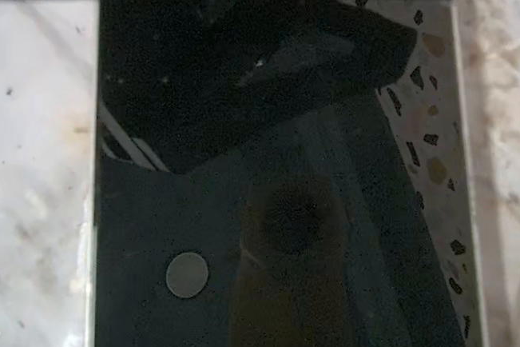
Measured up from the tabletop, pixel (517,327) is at 0 in.
